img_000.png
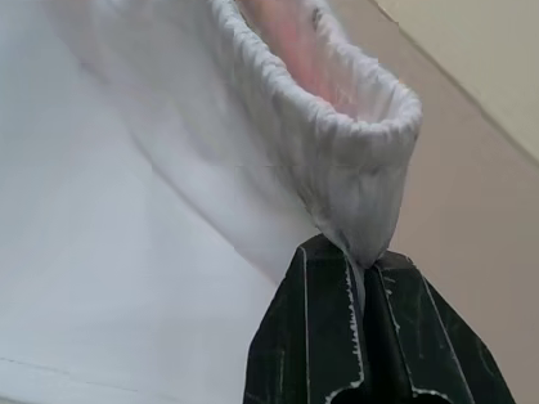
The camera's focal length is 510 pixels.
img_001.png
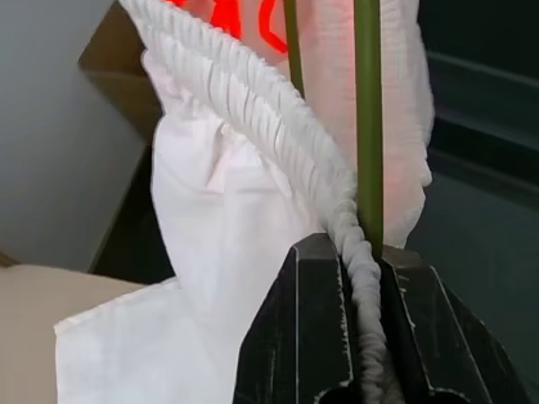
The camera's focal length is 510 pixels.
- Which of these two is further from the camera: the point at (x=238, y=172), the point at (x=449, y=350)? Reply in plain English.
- The point at (x=238, y=172), it's more distant.
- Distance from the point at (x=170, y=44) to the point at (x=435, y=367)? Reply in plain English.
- roughly 0.098 m
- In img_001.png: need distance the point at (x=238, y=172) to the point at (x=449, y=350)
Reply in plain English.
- Somewhere around 0.082 m.
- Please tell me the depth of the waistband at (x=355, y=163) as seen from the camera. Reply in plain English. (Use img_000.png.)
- Depth: 0.071 m.
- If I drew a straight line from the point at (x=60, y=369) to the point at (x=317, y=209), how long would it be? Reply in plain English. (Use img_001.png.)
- Roughly 0.312 m.
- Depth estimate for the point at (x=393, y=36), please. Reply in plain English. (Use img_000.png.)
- Close to 0.286 m.
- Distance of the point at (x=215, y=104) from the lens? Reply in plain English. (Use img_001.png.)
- It's 0.127 m away.
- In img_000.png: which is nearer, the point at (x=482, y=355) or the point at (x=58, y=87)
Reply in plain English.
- The point at (x=482, y=355).
